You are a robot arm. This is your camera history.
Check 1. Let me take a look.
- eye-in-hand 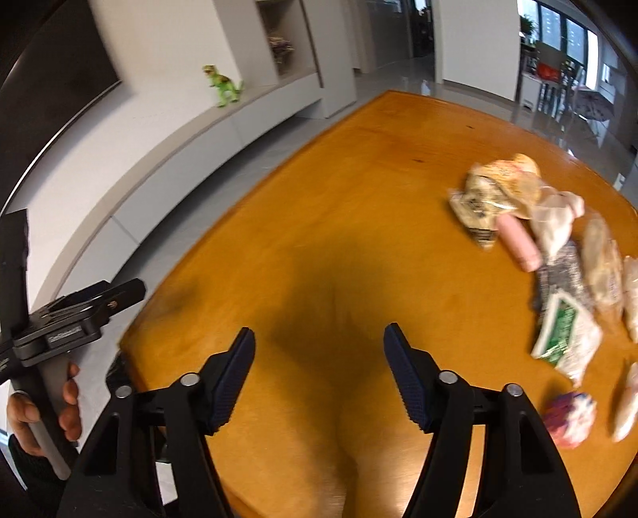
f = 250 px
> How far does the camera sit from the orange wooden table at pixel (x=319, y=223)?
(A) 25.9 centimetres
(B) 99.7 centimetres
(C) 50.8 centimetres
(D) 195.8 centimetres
A
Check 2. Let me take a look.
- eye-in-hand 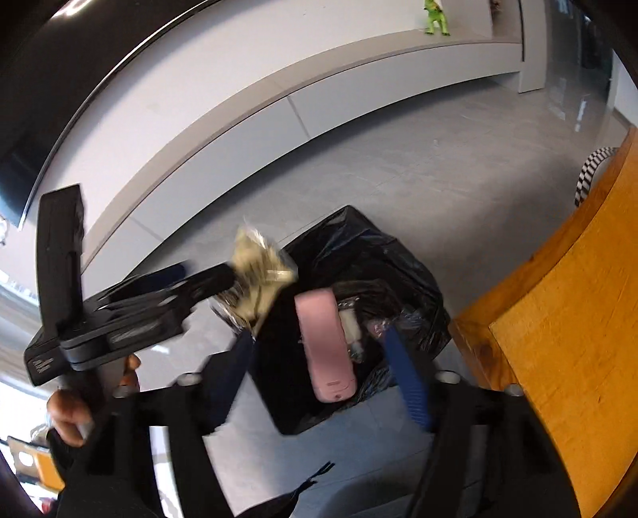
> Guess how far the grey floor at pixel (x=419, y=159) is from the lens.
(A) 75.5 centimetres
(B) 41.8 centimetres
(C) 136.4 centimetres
A
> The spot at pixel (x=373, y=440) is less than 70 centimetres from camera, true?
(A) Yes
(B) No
A
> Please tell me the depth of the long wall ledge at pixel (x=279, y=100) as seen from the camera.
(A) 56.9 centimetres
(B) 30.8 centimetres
A
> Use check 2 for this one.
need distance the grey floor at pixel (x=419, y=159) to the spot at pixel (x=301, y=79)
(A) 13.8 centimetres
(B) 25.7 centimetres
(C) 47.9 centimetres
C
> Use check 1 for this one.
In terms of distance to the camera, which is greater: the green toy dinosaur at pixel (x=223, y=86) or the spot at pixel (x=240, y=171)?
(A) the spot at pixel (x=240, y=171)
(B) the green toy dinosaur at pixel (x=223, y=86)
A
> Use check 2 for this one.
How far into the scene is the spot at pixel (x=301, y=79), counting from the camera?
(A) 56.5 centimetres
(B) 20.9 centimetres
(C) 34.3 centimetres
A
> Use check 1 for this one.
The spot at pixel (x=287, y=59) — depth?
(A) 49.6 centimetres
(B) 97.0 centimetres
B
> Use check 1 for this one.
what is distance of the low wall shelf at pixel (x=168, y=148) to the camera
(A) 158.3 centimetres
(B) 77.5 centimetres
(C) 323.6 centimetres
B
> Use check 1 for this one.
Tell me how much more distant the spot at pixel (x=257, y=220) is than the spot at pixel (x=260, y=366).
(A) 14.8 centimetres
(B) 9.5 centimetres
B
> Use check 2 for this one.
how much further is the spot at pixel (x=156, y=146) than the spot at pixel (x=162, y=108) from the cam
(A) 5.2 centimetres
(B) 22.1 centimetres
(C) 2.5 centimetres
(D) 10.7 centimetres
D
